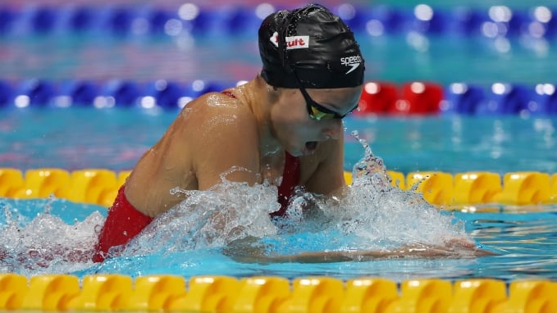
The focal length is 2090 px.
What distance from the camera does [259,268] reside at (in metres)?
7.07

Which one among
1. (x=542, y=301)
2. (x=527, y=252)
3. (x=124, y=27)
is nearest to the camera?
(x=542, y=301)

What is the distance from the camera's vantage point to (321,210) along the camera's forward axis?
7482 millimetres

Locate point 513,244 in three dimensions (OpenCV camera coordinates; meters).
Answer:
(0.90, 0.34, 8.01)

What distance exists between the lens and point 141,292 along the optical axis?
6665 millimetres

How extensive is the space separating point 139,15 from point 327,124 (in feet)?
51.4

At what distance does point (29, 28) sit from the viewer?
22.2 metres

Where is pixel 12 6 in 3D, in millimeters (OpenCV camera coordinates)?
(-2930, -1650, 23017)

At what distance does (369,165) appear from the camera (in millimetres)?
8071

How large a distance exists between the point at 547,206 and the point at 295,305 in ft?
10.9

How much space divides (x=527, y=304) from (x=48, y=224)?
2436 mm

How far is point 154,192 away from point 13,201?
3.04 m

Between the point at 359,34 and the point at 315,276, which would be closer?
the point at 315,276

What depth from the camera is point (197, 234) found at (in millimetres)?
6946

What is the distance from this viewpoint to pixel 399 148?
500 inches

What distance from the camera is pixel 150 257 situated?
23.4ft

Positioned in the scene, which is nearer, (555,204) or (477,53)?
(555,204)

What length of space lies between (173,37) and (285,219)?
14.3 m

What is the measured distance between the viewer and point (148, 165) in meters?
6.92

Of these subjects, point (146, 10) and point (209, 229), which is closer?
point (209, 229)

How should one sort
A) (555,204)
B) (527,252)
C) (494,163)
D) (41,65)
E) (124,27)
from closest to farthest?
(527,252)
(555,204)
(494,163)
(41,65)
(124,27)

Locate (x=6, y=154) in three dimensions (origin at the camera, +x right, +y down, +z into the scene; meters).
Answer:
(-1.63, -0.01, 12.50)

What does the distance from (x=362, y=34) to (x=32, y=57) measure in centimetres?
367
